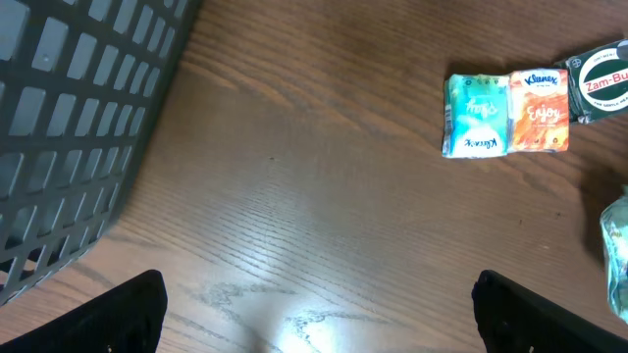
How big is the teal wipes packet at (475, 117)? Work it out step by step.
True size ≈ 7.3 cm
Opposite edges: (475, 75), (475, 157)
Size in pixels = 157 − 75 = 82 px
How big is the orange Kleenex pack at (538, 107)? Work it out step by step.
True size ≈ 7.3 cm
Opposite edges: (538, 69), (538, 151)
Size in pixels = 151 − 69 = 82 px
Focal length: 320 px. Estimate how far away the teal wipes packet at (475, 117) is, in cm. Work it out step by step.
Distance from the camera = focal length × true size / size in pixels = 320 × 7.3 / 82 = 28.5 cm
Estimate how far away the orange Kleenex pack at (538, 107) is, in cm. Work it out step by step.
Distance from the camera = focal length × true size / size in pixels = 320 × 7.3 / 82 = 28.5 cm
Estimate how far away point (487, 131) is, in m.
0.283
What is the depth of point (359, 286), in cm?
33.5
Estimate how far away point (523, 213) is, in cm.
32.1
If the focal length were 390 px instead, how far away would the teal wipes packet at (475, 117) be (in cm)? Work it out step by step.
Distance from the camera = focal length × true size / size in pixels = 390 × 7.3 / 82 = 34.7 cm
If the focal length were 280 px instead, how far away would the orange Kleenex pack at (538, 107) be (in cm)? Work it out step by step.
Distance from the camera = focal length × true size / size in pixels = 280 × 7.3 / 82 = 24.9 cm
